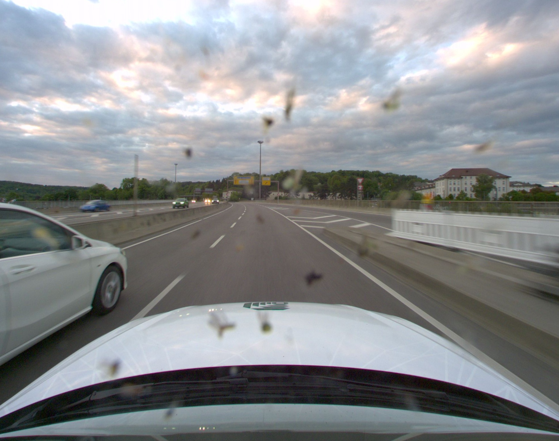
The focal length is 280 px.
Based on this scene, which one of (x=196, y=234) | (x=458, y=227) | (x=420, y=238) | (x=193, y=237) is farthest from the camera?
(x=196, y=234)

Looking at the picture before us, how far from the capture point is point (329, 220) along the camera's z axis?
18951mm

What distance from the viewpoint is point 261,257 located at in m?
7.27

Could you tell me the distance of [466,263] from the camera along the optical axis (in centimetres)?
535

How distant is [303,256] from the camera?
7373 millimetres

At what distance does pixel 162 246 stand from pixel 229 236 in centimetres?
288

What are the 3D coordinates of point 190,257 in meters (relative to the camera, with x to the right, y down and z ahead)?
(-2.39, 0.98, 7.34)

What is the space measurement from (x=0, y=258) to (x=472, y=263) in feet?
21.5

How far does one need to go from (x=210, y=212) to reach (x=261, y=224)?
15.3m

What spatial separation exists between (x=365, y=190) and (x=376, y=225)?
17566mm

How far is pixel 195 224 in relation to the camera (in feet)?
56.8

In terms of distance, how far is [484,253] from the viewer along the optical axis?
7.57 m

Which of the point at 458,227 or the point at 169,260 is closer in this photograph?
the point at 169,260

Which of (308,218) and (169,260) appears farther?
(308,218)

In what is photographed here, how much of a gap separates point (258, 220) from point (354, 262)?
43.4 feet

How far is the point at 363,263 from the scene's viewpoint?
22.0 feet

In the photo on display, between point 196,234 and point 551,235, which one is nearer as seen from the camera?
point 551,235

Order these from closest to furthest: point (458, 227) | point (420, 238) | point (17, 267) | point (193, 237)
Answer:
1. point (17, 267)
2. point (458, 227)
3. point (420, 238)
4. point (193, 237)

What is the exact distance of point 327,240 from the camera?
10.2 m

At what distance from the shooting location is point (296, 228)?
47.7 feet

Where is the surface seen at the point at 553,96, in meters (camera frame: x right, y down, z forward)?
(2.70, -1.22, 2.82)

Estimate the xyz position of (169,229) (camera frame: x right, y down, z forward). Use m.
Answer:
(-5.86, 0.47, 14.38)

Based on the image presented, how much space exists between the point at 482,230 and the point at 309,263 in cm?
430
